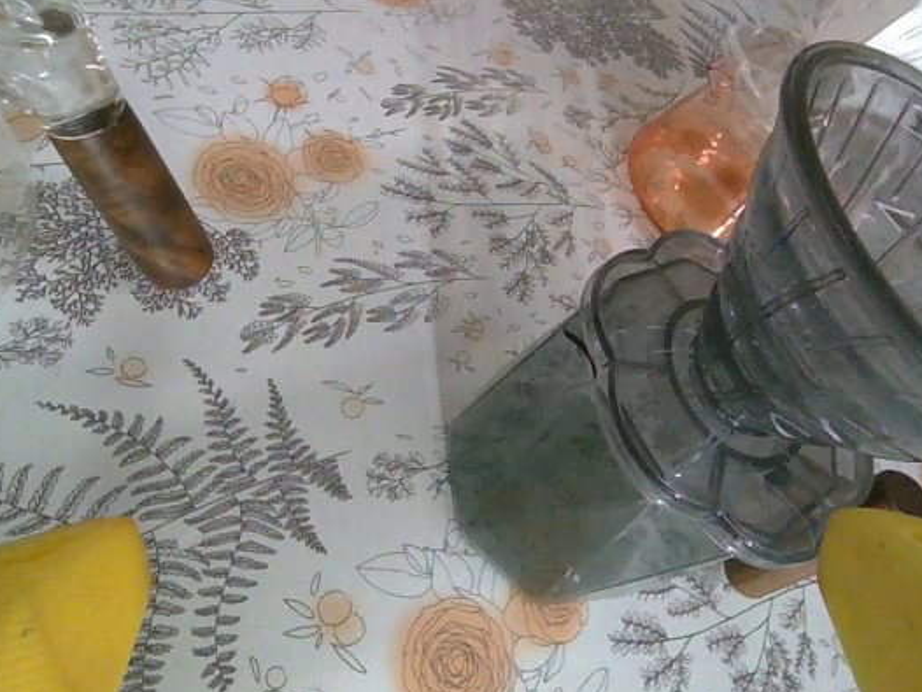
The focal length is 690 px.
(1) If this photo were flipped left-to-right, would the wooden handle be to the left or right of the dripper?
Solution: Right
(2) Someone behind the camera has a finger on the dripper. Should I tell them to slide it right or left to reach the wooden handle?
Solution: Left
